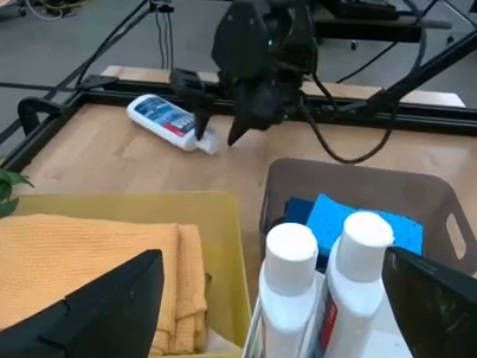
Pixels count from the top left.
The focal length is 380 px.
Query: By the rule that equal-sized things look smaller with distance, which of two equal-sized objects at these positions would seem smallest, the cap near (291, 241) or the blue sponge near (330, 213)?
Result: the blue sponge
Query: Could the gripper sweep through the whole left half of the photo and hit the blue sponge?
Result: no
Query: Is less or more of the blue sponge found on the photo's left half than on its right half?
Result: less
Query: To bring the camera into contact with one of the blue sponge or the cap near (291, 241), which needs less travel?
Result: the cap
